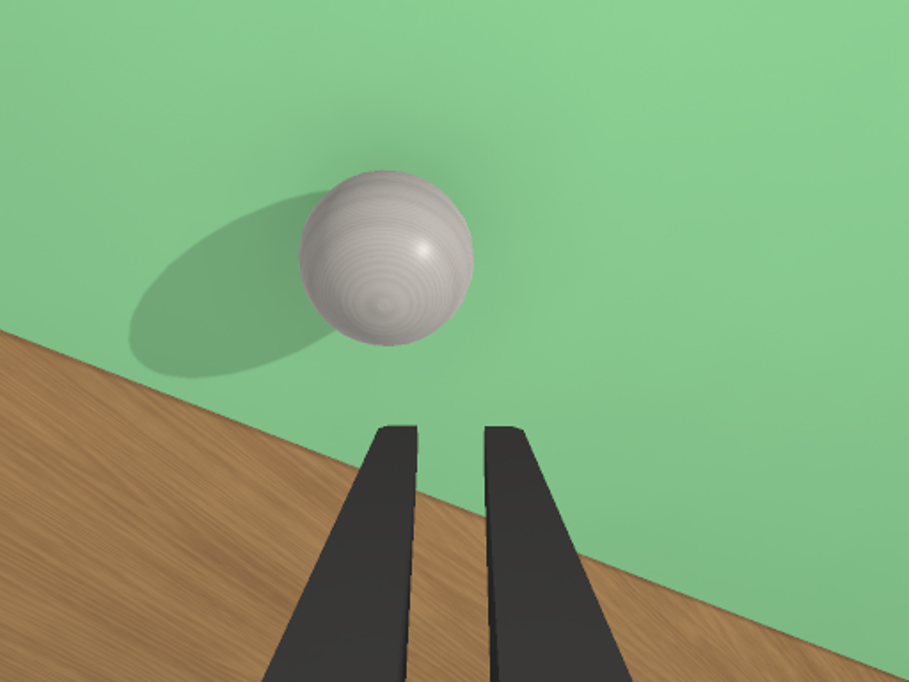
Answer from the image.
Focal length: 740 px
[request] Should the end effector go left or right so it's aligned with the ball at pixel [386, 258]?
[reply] left
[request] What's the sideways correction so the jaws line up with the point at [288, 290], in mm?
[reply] 44 millimetres left
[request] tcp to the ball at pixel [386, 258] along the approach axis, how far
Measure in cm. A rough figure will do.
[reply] about 5 centimetres
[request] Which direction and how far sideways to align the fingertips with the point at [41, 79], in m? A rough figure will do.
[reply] 0.09 metres left
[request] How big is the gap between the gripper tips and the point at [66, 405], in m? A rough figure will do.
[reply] about 0.16 metres
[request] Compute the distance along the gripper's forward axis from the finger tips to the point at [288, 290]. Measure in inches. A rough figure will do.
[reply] about 3 inches
